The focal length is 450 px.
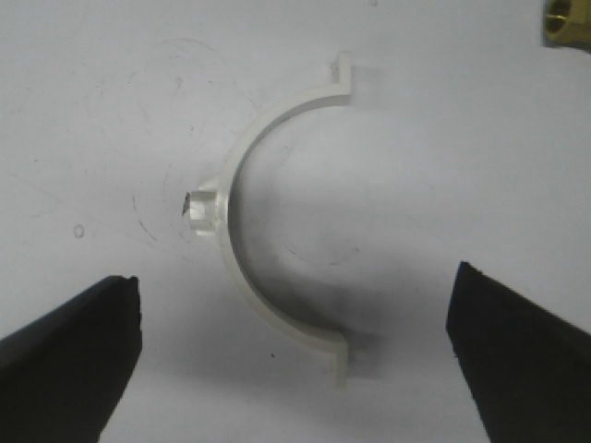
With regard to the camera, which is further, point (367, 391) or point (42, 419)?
point (367, 391)

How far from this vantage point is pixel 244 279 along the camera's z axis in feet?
0.697

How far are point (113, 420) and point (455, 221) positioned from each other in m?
0.189

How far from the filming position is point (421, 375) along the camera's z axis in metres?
0.224

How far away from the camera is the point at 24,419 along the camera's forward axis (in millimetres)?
72

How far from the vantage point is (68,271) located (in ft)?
0.697

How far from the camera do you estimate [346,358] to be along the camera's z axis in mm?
206

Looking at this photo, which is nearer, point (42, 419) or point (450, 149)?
point (42, 419)

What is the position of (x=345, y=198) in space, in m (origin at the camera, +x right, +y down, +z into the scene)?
(0.025, -0.001, 0.226)

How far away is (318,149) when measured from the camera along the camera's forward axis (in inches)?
8.92

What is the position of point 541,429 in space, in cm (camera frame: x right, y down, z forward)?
(4.4, 4.1, 8.2)

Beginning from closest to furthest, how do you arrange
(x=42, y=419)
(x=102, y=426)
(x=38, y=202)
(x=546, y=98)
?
(x=42, y=419) < (x=102, y=426) < (x=38, y=202) < (x=546, y=98)

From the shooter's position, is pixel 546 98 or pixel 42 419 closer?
pixel 42 419

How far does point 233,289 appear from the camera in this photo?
21.9 cm

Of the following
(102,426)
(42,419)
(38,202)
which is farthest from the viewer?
(38,202)

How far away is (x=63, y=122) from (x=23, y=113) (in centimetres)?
1.8

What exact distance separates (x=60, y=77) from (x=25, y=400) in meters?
0.185

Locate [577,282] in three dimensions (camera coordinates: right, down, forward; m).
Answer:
(0.143, 0.042, 0.233)

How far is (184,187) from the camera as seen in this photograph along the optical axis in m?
0.220

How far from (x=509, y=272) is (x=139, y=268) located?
0.598 feet

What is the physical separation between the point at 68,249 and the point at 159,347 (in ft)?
0.204

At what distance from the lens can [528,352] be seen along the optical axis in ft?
0.288

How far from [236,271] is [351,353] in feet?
0.227
